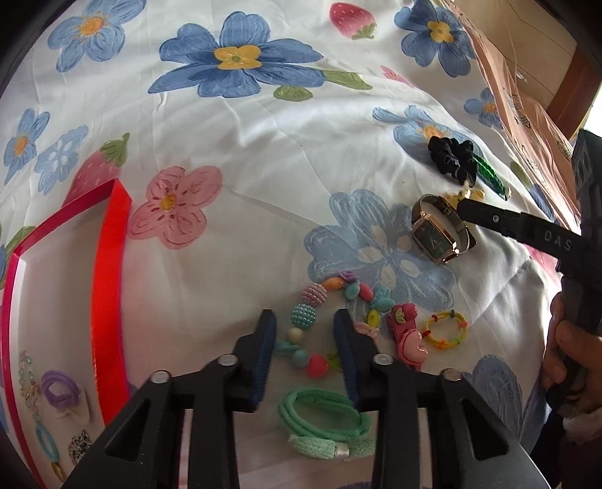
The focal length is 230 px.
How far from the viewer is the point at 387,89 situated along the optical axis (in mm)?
296

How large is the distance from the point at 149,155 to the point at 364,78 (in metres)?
0.34

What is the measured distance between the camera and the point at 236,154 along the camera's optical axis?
0.17m

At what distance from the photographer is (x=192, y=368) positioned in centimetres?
10.3

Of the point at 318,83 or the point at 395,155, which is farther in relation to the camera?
the point at 318,83

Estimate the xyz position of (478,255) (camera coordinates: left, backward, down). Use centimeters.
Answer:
(-14.8, -15.8, -0.2)

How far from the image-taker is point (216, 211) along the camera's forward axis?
0.492 feet

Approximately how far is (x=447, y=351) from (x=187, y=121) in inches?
11.64

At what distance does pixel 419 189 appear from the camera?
181mm

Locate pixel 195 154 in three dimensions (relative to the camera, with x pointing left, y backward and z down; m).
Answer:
(0.093, -0.169, -0.088)

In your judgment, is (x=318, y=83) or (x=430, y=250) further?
(x=318, y=83)

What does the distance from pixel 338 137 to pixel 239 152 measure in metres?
0.09

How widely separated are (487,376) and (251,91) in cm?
36.6

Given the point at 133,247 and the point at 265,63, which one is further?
the point at 265,63

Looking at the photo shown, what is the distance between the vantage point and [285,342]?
115mm

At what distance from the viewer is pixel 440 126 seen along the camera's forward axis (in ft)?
0.80

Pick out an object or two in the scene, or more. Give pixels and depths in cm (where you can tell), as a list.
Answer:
- purple hair tie [60, 388]
- mint green hair tie [323, 421]
- colourful bead bracelet [319, 324]
- flowered bedsheet [285, 158]: 17.3 cm
- small yellow elastic ring [445, 329]
- red tray [108, 292]: 9.8 cm

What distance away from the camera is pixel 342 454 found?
2.74 inches
